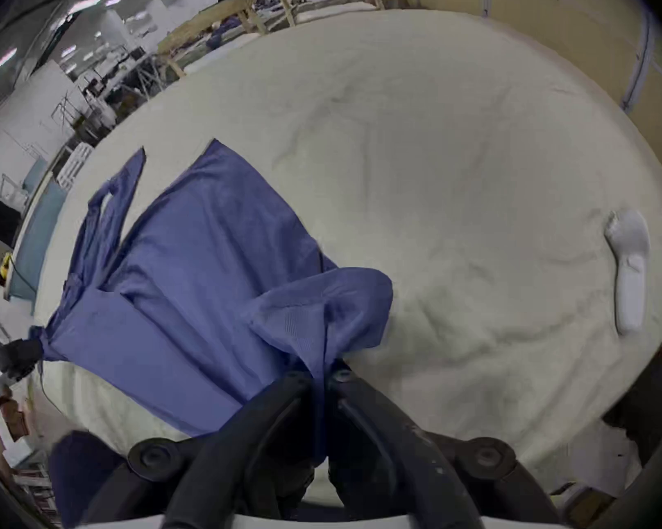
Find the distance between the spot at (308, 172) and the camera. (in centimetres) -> 21.7 centimetres or so.
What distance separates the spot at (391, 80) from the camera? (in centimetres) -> It's roughly 25.7 centimetres from the lens.
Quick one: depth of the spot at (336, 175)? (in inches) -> Roughly 8.2 inches from the viewpoint.
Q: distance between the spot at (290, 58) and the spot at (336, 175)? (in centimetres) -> approx 40.2 centimetres
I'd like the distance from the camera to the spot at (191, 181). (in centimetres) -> 24.5 centimetres from the camera.
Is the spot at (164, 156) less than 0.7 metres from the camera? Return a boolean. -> True
